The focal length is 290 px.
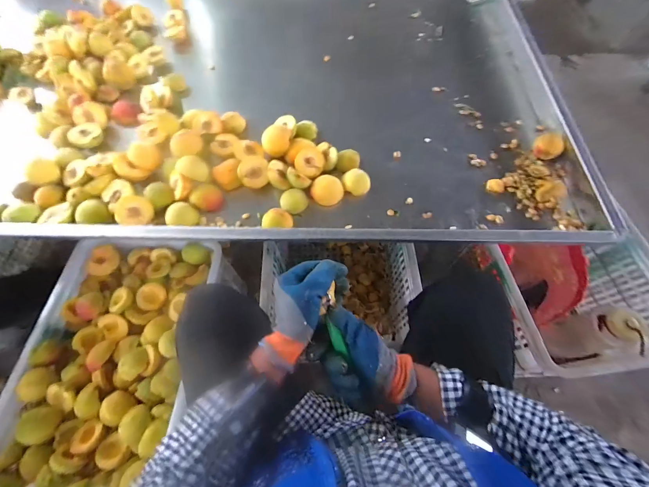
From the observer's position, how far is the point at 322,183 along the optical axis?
0.575m

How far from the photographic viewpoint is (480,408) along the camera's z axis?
0.340 meters

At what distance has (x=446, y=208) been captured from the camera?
0.566 m

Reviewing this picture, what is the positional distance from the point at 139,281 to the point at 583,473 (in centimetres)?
78.0

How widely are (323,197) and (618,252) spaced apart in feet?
2.363

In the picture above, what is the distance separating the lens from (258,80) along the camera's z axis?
4.231 feet

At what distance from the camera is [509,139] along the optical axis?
0.653 meters

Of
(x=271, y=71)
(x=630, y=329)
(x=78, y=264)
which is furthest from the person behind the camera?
(x=271, y=71)

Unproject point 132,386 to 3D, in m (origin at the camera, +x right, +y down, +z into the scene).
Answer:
(-0.385, 0.287, 0.583)

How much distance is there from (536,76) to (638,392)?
808 mm

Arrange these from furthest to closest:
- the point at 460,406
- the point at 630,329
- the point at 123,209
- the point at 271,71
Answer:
1. the point at 271,71
2. the point at 630,329
3. the point at 123,209
4. the point at 460,406

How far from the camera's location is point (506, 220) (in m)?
0.559

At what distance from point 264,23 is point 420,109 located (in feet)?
2.783

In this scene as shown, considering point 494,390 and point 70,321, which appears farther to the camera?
point 70,321

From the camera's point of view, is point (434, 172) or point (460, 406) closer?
point (460, 406)

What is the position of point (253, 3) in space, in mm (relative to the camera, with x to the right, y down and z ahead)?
(-272, -913, 1103)

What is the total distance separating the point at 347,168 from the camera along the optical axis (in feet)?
2.001

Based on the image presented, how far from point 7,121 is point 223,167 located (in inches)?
26.49

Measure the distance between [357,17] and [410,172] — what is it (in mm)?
827

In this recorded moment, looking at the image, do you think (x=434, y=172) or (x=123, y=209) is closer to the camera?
(x=123, y=209)

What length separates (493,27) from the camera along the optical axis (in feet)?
2.867

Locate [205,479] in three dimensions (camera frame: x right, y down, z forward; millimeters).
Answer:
(-117, 233, 286)

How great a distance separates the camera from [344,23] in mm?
1106
